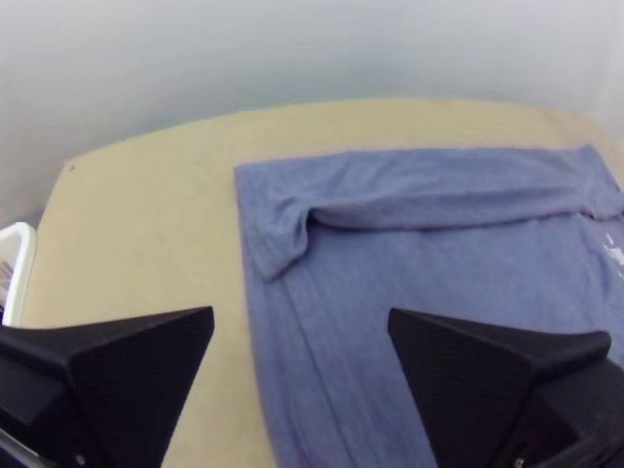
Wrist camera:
Camera-to-spot at pixel (169,457) range? [cm] Round it.
Approximately 14 centimeters.
How much farther off is the spot at pixel (230,126) than the spot at pixel (482,269)? [cm] Round it.
Approximately 13 centimeters.
Which sits closer to the camera, the spot at pixel (304,386) or the spot at pixel (256,121), in this frame?
The spot at pixel (304,386).
From where this photo was taken, how far away is the spot at pixel (120,422)? [cm] Round it.
Approximately 5 centimeters.
